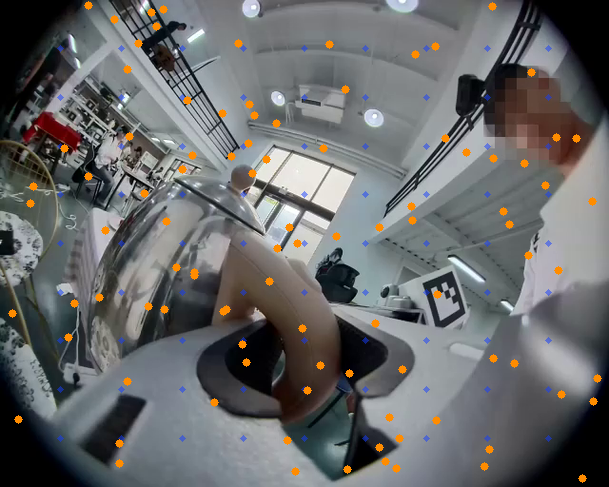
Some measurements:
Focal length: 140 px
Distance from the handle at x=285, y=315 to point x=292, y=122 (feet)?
approx. 20.3 ft
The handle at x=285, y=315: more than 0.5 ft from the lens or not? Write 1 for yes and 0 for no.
0
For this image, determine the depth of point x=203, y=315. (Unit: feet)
approx. 0.3 ft
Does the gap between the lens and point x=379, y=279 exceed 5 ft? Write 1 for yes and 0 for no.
1
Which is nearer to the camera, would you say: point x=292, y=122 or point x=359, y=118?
point x=359, y=118
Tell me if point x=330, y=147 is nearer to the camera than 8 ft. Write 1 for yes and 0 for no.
0
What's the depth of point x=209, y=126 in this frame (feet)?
approx. 11.0 ft
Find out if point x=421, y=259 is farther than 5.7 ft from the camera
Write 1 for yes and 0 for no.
1
